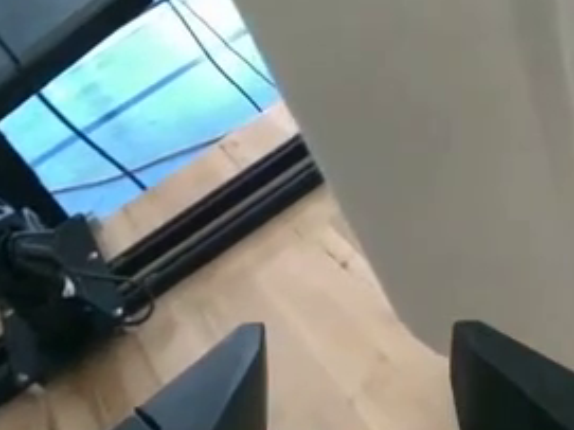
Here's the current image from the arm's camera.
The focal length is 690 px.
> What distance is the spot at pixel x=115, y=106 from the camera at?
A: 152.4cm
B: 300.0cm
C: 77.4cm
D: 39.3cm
B
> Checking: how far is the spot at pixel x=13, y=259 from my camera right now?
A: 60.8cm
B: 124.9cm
A
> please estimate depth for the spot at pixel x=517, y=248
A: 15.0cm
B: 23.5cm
B
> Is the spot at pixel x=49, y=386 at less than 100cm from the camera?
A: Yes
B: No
A
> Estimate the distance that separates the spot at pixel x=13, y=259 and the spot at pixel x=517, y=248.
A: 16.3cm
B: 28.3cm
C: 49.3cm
C
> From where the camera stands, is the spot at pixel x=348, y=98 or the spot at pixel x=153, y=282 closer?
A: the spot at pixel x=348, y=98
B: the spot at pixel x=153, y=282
A
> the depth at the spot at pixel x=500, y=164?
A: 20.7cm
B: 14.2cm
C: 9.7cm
A
